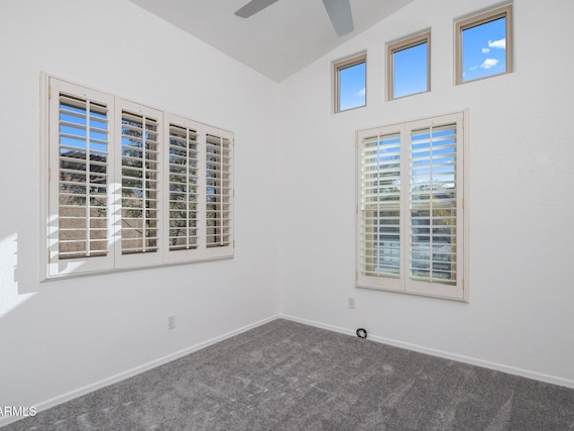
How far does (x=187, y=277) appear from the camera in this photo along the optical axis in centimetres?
302

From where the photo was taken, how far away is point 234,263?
3.53 meters

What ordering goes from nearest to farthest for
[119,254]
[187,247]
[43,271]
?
1. [43,271]
2. [119,254]
3. [187,247]

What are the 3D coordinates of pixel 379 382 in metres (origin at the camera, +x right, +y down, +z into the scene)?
(0.72, 1.28, 2.49)

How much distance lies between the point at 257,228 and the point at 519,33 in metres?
3.03

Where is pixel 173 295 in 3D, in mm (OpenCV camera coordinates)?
(-1025, 717, 2899)

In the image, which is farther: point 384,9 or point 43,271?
point 384,9

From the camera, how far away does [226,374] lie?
259 cm

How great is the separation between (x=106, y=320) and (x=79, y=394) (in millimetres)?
498

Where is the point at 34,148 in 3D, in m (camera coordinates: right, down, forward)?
(-1.64, -0.43, 2.10)

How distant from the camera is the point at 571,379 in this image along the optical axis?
242cm

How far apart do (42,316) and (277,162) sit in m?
2.87

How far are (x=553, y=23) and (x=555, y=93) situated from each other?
54 centimetres

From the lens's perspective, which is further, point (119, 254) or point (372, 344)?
point (372, 344)

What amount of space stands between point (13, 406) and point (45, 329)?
458 millimetres

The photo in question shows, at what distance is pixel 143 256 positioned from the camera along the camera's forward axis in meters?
2.65

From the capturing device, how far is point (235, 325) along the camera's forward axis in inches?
139

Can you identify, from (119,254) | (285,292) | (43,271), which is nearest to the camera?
(43,271)

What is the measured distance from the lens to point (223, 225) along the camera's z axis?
3.41 m

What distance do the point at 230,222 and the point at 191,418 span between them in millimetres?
1878

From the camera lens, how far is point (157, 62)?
2789 millimetres

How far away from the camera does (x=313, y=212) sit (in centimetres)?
385

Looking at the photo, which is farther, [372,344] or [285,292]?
[285,292]
